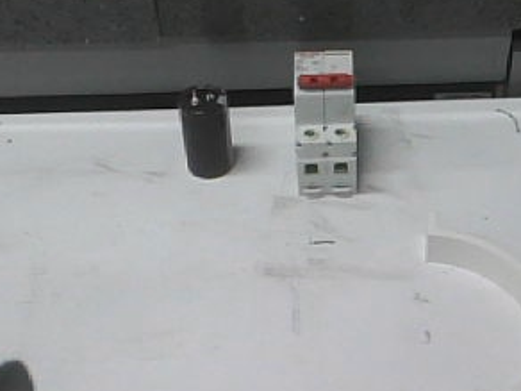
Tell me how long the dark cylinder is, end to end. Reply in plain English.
It's 0.06 m long.
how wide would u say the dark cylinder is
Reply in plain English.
My estimate is 0.03 m.
